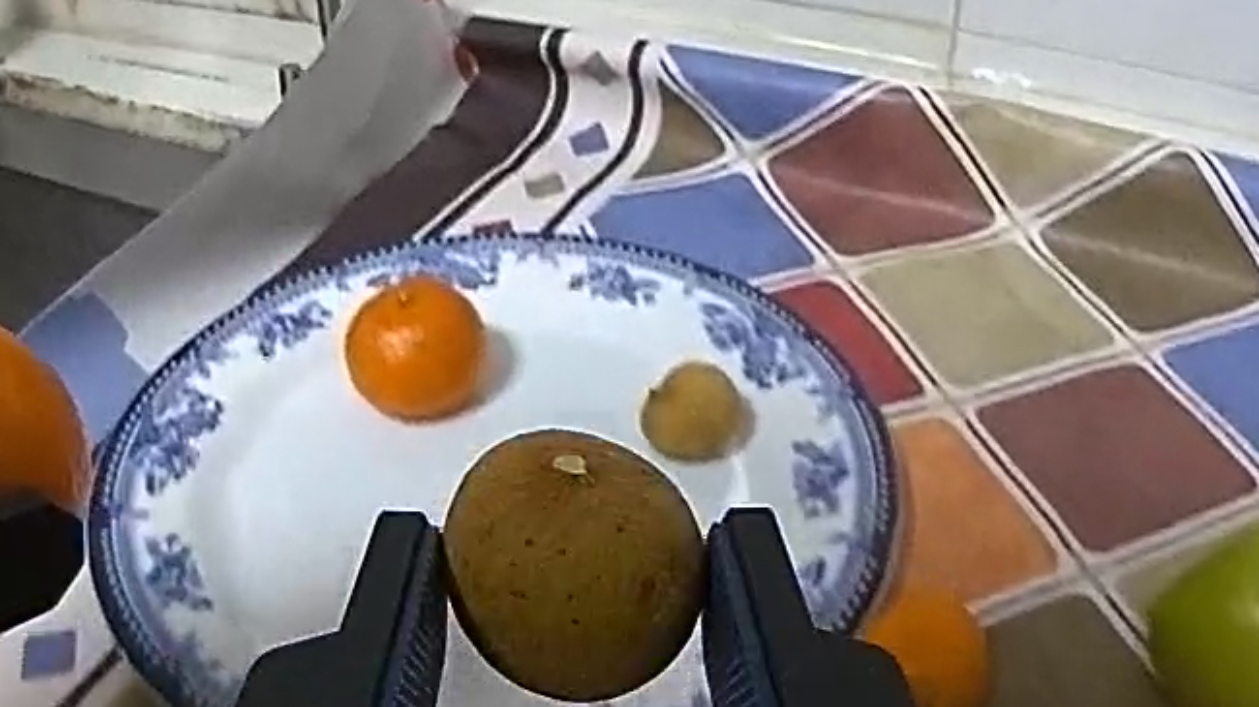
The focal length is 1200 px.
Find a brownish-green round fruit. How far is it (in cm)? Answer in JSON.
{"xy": [572, 568], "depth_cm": 11.1}
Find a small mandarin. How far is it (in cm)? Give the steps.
Location: (417, 345)
Edge pixels: (394, 284), (440, 422)
Size in the image = sqrt((440 - 394)^2 + (422 - 284)^2) = 145 px
Real size ≈ 4.2 cm
Distance = focal length * real size / size in the image = 1200 * 4.2 / 145 = 34.8 cm
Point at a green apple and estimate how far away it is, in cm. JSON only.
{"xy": [1250, 620], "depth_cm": 22.8}
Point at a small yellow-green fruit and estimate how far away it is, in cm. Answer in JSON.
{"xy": [688, 407], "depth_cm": 32.7}
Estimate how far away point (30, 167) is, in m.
0.54
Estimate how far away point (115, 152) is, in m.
0.54
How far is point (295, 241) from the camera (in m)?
0.44
